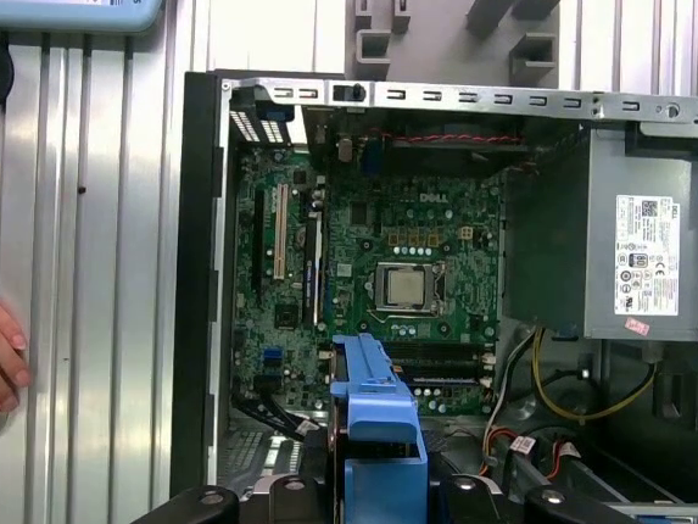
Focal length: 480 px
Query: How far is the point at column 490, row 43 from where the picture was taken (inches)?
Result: The point at column 490, row 43 sits about 18.5 inches away.
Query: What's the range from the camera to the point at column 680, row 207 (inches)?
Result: The point at column 680, row 207 sits about 12.6 inches away.
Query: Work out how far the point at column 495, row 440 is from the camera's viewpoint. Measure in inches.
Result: Roughly 17.0 inches from the viewpoint.
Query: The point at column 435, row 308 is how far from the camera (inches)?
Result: It's 17.9 inches away.
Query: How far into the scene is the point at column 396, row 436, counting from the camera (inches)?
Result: Roughly 5.0 inches from the viewpoint.
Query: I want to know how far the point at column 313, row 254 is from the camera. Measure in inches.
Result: Looks like 15.1 inches.
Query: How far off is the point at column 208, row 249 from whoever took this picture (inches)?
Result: Approximately 11.5 inches.
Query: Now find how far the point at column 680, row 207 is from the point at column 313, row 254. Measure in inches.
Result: My estimate is 10.1 inches.
